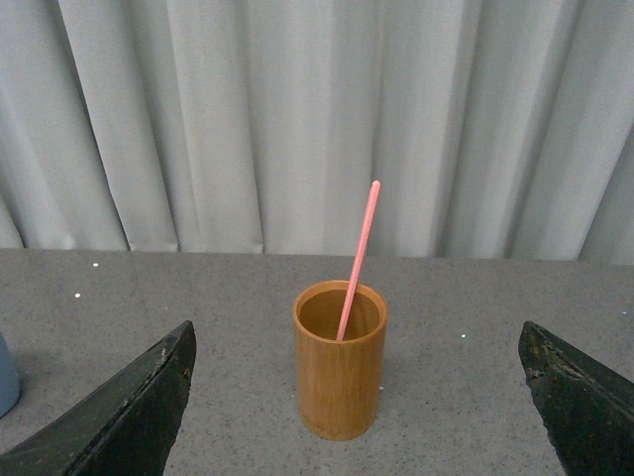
As far as I can tell, the cup at (338,371) is 323 mm from the camera.
To line the gripper up with the cup at (338,371) in its own frame, it must move 184 mm down.
